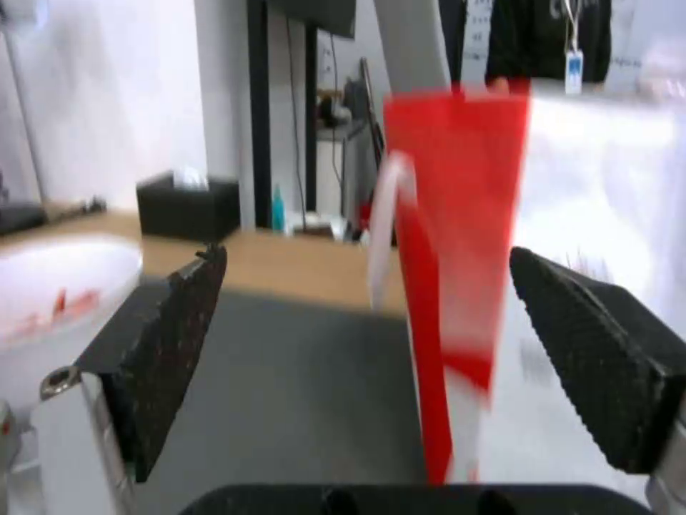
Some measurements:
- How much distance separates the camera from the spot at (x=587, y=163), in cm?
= 21.2
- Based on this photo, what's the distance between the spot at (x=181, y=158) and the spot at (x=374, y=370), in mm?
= 695
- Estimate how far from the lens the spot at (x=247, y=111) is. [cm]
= 107.9
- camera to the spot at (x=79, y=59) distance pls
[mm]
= 889
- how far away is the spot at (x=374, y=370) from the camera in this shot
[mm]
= 493
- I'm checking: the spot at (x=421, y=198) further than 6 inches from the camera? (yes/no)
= yes
